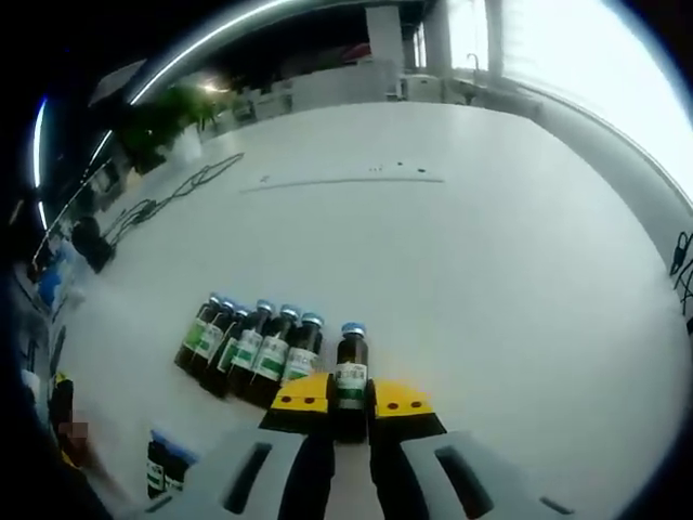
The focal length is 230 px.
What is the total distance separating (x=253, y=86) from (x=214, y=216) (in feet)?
15.06

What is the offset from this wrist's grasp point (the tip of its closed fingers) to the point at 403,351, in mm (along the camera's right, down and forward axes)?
(16, -3, 6)

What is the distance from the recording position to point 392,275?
17.3 cm

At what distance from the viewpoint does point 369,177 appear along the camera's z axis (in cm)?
27.6

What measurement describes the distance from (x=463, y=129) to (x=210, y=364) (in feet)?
1.84

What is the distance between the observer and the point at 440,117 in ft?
1.53

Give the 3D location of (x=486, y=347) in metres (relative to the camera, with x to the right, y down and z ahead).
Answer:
(0.083, 0.052, 0.126)

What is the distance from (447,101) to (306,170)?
2336 mm

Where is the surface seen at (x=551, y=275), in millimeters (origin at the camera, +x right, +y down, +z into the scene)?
(169, 8, 149)

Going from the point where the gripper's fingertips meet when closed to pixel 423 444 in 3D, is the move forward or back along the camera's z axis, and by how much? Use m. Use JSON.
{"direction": "back", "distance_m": 0.075}

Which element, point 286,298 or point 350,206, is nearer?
point 286,298

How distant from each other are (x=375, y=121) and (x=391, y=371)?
518 mm

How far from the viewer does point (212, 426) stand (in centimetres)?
10.6

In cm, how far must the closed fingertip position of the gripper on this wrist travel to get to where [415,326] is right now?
3.4

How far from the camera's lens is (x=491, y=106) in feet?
3.29

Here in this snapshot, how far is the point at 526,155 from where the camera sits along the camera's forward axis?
1.008 feet

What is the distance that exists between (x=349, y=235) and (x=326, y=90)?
1.01m

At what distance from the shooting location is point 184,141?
50.5cm

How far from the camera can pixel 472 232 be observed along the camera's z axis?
193mm

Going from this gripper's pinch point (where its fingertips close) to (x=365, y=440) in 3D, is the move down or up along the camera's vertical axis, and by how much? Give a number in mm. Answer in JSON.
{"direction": "down", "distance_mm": 38}

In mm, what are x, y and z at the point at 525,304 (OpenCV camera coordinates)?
(126, 29, 138)

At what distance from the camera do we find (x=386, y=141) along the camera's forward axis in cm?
35.8

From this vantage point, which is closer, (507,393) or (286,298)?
(507,393)

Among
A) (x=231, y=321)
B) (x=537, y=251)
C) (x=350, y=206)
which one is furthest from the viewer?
(x=350, y=206)

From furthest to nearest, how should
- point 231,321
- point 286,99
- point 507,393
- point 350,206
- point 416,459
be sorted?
point 286,99
point 350,206
point 231,321
point 507,393
point 416,459

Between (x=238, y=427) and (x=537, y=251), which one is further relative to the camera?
(x=537, y=251)

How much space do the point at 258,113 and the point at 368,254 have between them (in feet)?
14.94
